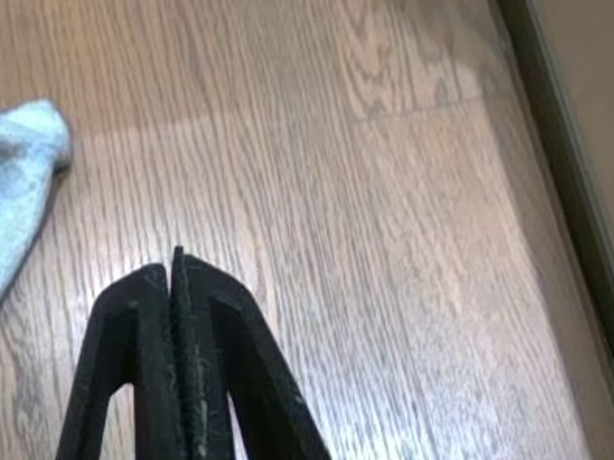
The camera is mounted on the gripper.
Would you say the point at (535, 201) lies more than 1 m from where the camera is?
nope
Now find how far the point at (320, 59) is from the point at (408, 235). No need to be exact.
0.15 m
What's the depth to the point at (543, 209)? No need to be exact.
0.75 m
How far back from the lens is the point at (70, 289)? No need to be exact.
0.67 m
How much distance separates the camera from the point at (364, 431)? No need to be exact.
0.67 m
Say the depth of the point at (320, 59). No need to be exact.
0.76 m
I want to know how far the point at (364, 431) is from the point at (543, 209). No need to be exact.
0.20 m
